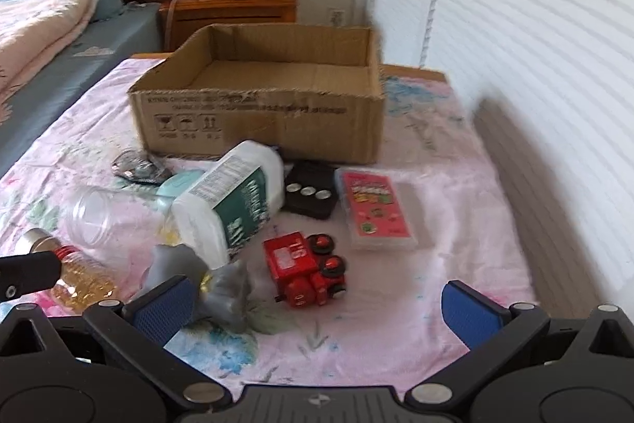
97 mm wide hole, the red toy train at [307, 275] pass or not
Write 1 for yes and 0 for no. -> 1
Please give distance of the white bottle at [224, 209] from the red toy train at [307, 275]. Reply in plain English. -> Somewhere around 72 mm.
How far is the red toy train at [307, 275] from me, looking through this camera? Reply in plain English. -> Looks like 258 mm.
